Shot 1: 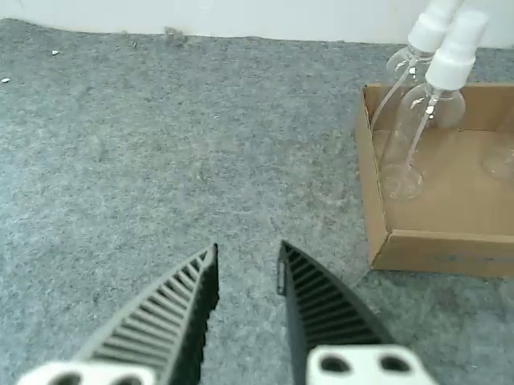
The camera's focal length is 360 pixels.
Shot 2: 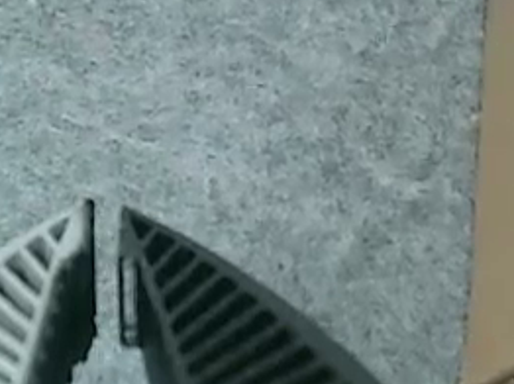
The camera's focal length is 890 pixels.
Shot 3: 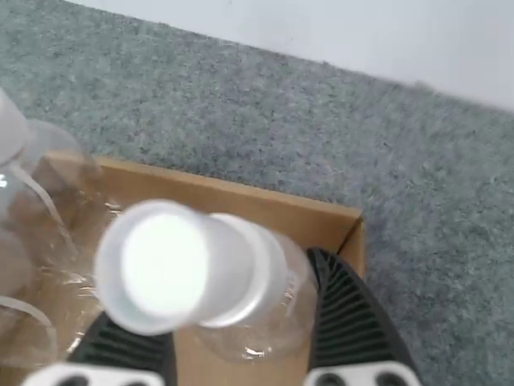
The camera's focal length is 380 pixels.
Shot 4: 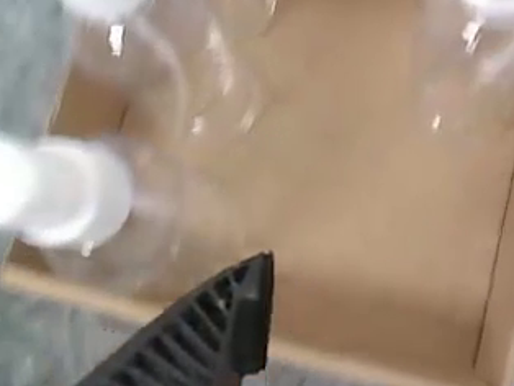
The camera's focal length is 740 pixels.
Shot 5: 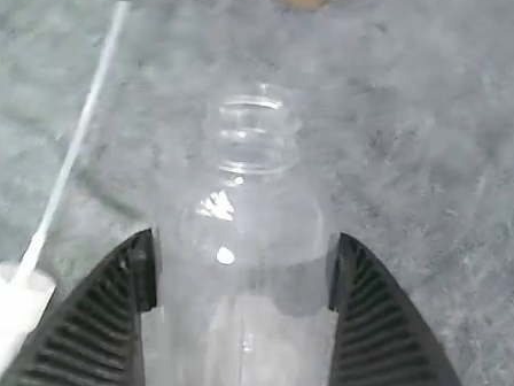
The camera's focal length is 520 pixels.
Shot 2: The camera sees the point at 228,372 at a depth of 4.2 in.
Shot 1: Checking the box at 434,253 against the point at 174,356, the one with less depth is the point at 174,356.
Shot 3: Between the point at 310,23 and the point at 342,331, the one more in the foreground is the point at 342,331.
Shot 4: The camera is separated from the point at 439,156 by 10.7 in.
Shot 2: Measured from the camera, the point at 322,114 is 14.7 in away.
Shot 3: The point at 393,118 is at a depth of 12.7 in.
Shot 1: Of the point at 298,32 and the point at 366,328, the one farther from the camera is the point at 298,32.
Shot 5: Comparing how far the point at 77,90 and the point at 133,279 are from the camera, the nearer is the point at 133,279.
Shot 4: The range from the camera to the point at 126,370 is 4.1 in.
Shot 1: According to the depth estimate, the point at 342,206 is 12.8 in from the camera.
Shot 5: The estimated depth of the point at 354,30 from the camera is 8.5 in.
